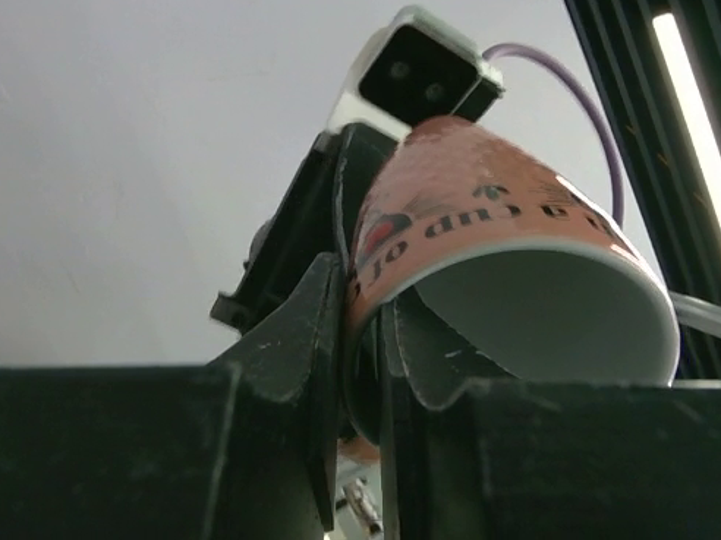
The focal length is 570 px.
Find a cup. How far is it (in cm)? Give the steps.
Position in the image: (466, 221)
Edges: (347, 291), (623, 236)
Apparent size = √((623 − 347)² + (291 − 236)²) = 281 px
Real size ≈ 5.7 cm
Distance = focal length × real size ÷ apparent size = 570 × 5.7 ÷ 281 = 11.6 cm
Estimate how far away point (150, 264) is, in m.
0.794
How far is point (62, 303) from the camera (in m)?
0.777
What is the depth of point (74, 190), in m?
0.770
